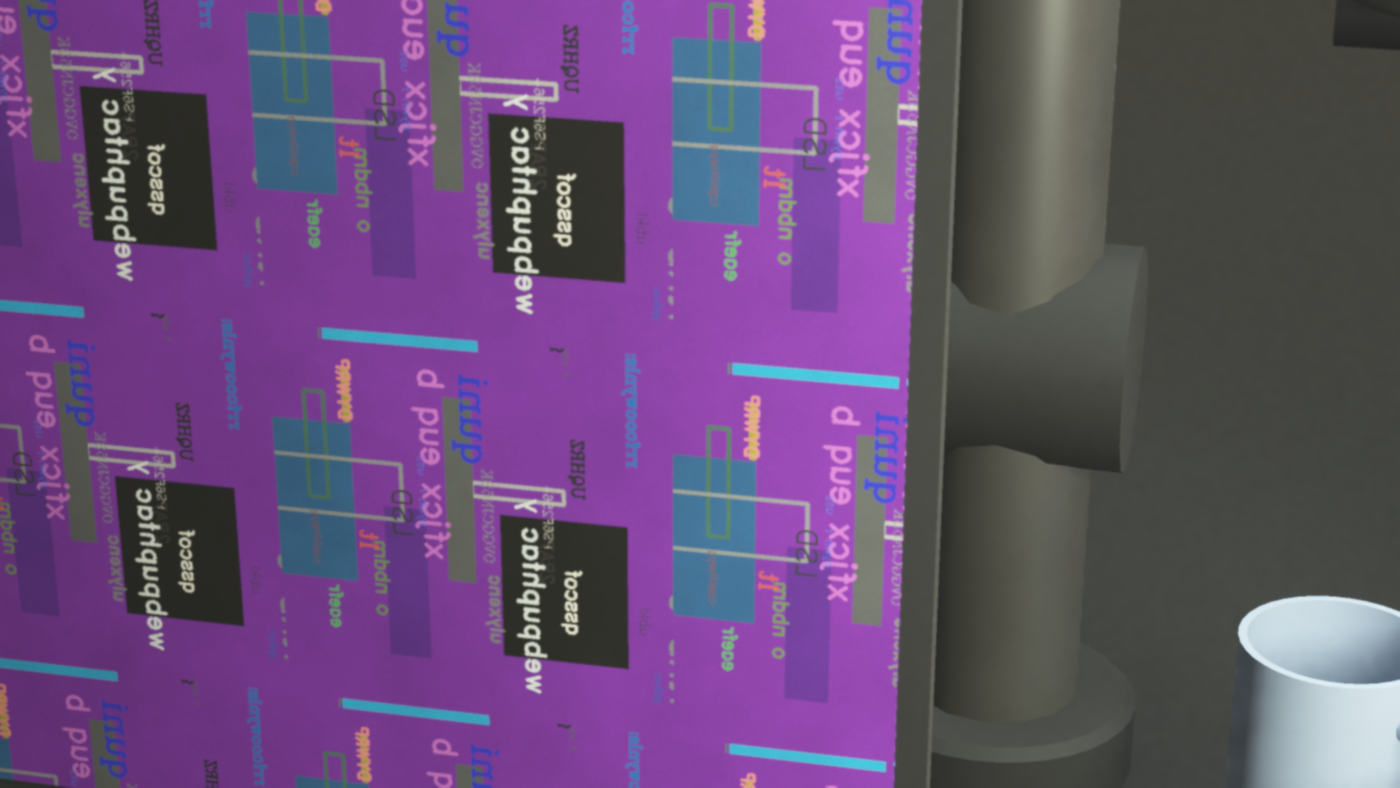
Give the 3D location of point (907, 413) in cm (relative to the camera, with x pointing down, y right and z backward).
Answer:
(0.5, 5.4, -66.8)

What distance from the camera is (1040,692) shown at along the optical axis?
0.985 metres

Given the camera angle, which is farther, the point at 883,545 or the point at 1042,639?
the point at 1042,639

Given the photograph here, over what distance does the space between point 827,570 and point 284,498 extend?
15.3 centimetres

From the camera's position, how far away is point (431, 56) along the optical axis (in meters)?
0.660

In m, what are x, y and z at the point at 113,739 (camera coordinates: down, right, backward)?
(0.102, -0.173, -0.762)

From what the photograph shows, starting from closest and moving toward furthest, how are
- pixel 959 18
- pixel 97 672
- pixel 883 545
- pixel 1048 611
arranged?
pixel 959 18 → pixel 883 545 → pixel 97 672 → pixel 1048 611

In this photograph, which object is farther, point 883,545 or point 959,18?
point 883,545

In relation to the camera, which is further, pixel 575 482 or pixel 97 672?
pixel 97 672

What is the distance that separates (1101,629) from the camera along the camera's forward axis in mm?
1133

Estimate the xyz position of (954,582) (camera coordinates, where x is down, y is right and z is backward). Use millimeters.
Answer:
(71, 95, -971)

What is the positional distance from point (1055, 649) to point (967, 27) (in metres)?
0.243

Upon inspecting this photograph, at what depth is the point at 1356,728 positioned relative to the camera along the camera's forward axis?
0.893 metres

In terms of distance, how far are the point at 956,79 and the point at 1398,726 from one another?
0.370 m

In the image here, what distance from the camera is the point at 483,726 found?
28.80 inches

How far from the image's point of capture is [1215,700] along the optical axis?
1074 millimetres

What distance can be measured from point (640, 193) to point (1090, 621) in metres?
0.536

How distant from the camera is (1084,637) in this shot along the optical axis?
44.33 inches

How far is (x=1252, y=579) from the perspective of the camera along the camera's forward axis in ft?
3.869

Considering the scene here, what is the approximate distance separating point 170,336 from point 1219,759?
50.3cm

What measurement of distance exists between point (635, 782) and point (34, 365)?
204 mm

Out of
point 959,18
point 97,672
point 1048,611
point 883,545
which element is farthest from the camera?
point 1048,611

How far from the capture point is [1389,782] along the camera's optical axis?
0.904 meters
